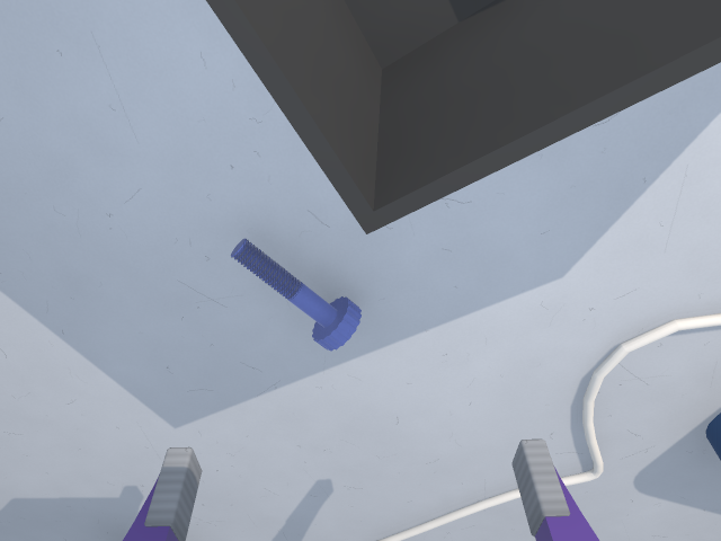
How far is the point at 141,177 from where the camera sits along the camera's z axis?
0.510 feet

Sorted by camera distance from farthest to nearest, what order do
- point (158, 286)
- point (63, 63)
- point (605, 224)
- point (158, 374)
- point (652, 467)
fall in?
point (652, 467) > point (158, 374) > point (158, 286) > point (605, 224) > point (63, 63)

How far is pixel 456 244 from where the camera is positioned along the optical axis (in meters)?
0.164

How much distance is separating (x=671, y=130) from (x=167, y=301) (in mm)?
177

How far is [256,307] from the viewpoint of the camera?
0.185 metres

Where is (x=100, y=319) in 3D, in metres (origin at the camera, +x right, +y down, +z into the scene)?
(-0.103, 0.019, 0.193)

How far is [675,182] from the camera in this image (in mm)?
147

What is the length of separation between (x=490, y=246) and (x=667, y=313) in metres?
0.073

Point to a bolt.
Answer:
(328, 317)

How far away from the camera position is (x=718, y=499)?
0.245 m

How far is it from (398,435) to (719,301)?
0.139 m

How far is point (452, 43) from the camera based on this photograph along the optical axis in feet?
0.362

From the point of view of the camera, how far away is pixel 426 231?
16.2 centimetres

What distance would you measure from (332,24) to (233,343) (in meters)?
0.136

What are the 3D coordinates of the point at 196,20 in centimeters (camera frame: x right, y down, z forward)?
(-4.3, -6.6, 12.8)

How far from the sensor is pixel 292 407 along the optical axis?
219 mm

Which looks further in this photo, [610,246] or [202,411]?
[202,411]

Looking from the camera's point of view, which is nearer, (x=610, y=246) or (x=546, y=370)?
(x=610, y=246)
